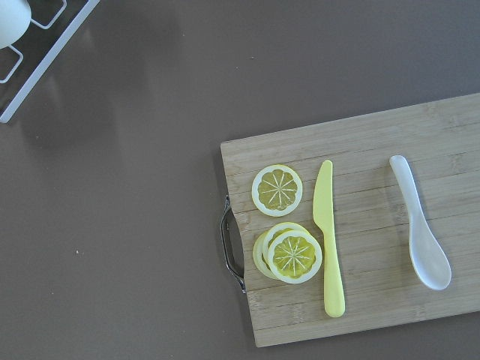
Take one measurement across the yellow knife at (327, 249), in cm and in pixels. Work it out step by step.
Real size: about 16.6 cm
Edge pixels: (320, 167), (334, 316)
Size in pixels = sqrt((334 - 320)^2 + (316 - 167)^2) = 150 px
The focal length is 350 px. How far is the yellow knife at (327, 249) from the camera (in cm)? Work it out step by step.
Distance from the camera = focal length * real size / size in pixels = 350 * 16.6 / 150 = 38.7 cm
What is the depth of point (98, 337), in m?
0.418
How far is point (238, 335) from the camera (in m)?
0.408
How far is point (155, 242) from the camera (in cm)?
42.1
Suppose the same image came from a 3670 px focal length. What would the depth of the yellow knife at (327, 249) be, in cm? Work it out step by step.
Distance from the camera = focal length * real size / size in pixels = 3670 * 16.6 / 150 = 406.1 cm
